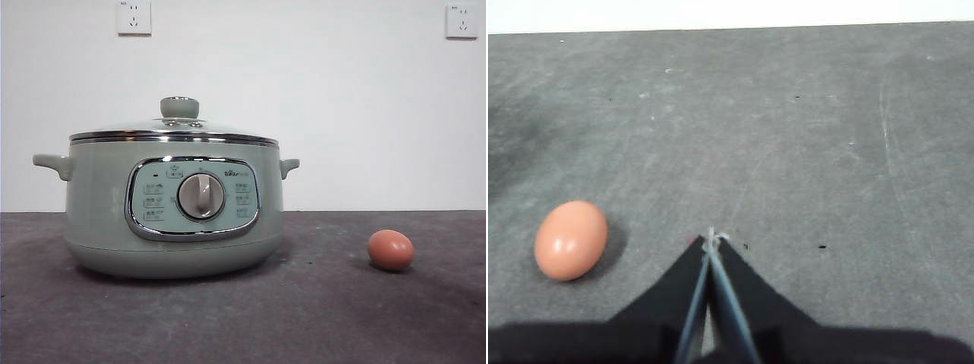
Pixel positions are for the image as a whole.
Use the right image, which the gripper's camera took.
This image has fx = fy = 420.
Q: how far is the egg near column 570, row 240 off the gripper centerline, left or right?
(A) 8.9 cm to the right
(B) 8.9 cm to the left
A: (B)
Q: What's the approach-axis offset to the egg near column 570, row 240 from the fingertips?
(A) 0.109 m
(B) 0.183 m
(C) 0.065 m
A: (A)
